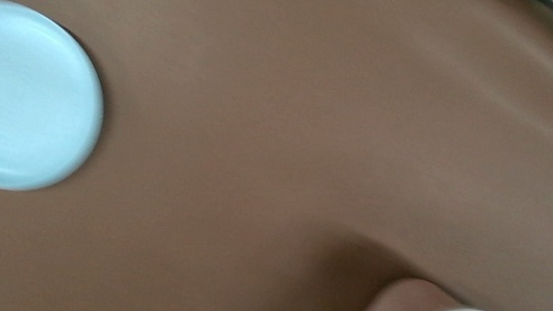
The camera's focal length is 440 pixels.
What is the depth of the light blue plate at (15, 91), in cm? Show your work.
Physical size ≈ 18.8 cm
Edge pixels: (14, 3), (14, 189)
Size in the image = 189 - 3 = 186 px
Depth = focal length · physical size / size in the image = 440 · 18.8 / 186 = 44.5 cm
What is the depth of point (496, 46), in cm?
49.3
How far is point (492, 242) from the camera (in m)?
0.537
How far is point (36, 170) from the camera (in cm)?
46.3
